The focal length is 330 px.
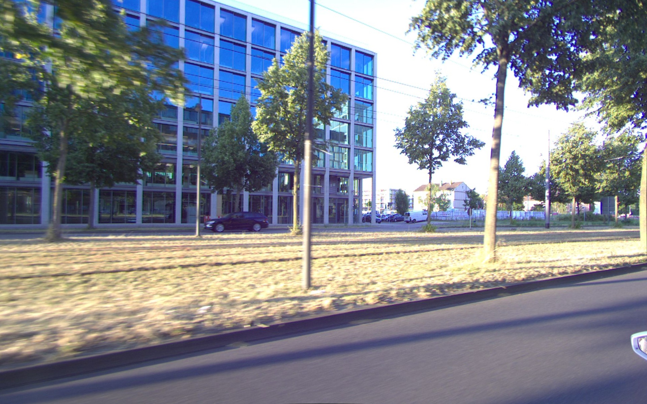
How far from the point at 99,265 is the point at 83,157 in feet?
62.4

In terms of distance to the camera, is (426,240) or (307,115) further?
(426,240)

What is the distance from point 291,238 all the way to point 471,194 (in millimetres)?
35629

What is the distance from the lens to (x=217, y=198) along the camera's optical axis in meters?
40.2

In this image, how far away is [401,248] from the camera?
1099 cm

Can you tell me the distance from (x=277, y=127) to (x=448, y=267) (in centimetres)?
1208

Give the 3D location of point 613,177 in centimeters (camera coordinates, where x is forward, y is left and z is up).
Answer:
(3771, -3267, 296)

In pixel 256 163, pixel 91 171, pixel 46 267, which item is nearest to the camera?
pixel 46 267

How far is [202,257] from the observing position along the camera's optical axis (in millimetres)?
8365

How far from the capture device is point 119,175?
25.0 metres

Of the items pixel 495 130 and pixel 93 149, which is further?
pixel 93 149

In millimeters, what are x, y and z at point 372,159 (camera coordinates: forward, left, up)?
(49654, -6910, 6548)

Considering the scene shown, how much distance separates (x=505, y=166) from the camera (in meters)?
48.1

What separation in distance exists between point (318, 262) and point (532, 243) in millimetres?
10176

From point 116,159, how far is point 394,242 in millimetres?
21238

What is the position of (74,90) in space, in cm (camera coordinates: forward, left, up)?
(419, 317, 139)

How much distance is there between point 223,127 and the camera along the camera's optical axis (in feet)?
83.8

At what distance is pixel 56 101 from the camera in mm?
11755

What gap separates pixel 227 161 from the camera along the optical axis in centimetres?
2577

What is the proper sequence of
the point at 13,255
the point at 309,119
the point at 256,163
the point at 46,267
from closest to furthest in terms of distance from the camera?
the point at 309,119 → the point at 46,267 → the point at 13,255 → the point at 256,163

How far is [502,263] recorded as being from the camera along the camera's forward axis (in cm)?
740

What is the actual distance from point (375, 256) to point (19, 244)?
458 inches

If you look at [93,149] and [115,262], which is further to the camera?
[93,149]
